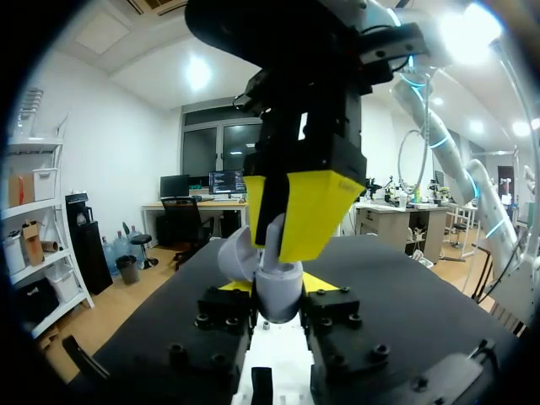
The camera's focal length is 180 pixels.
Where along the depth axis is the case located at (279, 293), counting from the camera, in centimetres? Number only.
7.4
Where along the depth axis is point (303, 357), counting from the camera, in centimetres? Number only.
16.3
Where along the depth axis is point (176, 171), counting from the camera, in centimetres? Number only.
293.7
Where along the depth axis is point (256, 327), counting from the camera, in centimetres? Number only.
22.2
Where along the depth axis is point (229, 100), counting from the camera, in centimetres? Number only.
268.5
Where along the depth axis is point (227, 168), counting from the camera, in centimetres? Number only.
296.7
